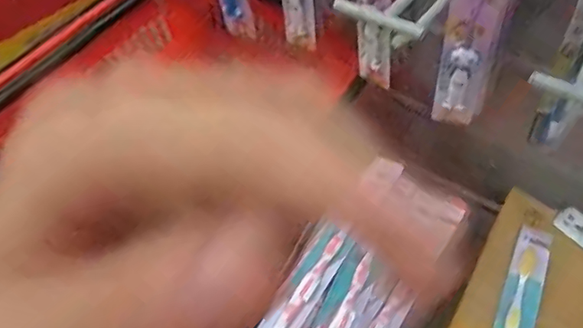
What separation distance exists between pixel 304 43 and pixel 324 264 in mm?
260

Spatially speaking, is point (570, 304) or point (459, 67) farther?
point (570, 304)

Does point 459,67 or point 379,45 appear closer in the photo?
point 459,67

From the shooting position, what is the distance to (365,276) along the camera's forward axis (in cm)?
51.1

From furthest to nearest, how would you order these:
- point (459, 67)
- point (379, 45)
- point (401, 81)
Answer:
point (401, 81), point (379, 45), point (459, 67)

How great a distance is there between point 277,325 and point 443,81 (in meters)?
0.273

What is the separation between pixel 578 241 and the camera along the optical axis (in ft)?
1.802

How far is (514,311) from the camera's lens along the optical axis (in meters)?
0.507

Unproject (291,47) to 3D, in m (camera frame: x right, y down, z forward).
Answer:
(0.001, -0.141, 0.606)

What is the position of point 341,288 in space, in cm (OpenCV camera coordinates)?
(5.1, 11.8, 50.2)

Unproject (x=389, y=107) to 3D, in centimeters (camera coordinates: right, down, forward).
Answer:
(12.5, -7.2, 62.8)

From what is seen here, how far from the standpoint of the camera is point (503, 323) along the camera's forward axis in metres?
0.505

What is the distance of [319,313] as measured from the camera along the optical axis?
19.49 inches

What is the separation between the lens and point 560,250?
1.788 feet

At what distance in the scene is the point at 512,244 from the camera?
1.842 ft

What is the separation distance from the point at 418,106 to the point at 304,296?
280 millimetres

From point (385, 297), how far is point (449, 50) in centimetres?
25.1

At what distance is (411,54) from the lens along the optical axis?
1.931ft

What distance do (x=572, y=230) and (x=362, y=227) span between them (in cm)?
25.5

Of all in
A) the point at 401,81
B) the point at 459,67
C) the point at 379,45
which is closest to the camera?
the point at 459,67

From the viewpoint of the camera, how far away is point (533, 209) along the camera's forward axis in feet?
1.932

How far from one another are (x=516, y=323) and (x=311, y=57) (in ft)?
1.217

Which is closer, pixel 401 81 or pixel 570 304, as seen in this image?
pixel 570 304
